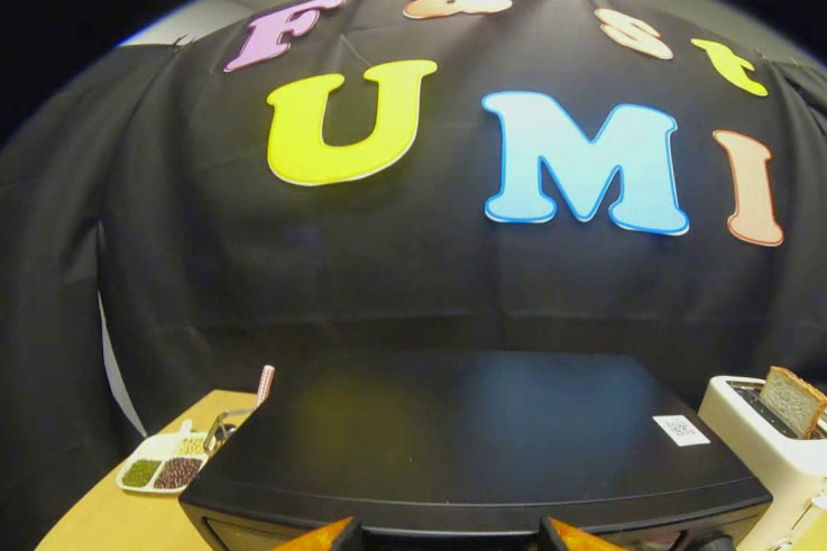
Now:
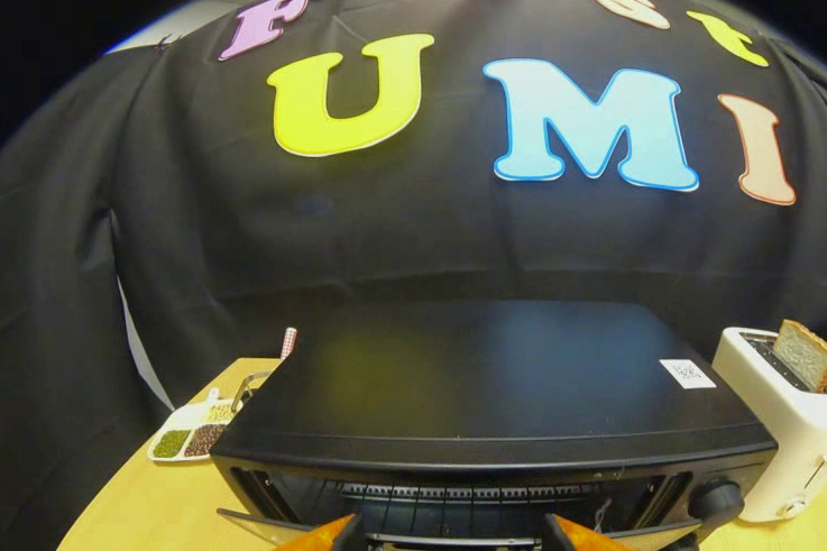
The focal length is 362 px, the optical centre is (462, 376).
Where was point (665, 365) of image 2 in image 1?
[659, 422]
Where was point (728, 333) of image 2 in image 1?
[715, 382]
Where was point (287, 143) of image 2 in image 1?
[280, 168]
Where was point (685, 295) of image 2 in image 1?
[670, 342]
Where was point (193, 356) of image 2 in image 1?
[168, 383]
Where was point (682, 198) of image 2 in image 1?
[671, 242]
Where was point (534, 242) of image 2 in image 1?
[520, 287]
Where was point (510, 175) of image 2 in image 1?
[500, 216]
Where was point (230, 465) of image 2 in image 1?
[201, 514]
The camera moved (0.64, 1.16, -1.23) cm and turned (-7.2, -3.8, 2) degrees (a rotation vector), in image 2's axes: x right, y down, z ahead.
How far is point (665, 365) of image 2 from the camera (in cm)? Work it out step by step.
Same point in image 1: (659, 422)
Lens distortion: too large to triangulate
Estimated depth: about 22.5 cm
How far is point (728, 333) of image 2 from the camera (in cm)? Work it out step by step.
Same point in image 1: (715, 382)
Lens distortion: too large to triangulate
Estimated depth: about 34.6 cm
